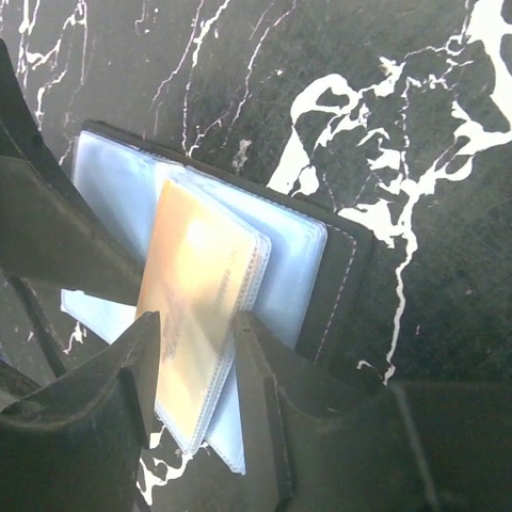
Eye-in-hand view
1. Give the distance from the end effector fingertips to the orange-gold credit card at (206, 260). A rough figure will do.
About 0.02 metres.
